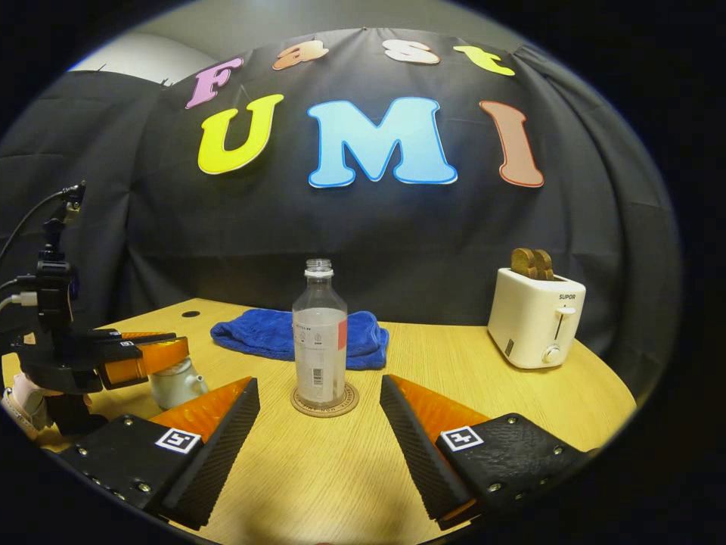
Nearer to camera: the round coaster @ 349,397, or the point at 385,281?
The round coaster @ 349,397.
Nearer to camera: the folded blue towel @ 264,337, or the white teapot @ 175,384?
The white teapot.
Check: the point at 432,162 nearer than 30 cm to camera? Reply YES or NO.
NO.
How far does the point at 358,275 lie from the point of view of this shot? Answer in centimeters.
60.6 cm.
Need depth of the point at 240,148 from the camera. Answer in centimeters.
60.8 cm.
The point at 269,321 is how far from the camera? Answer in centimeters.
49.1 cm.
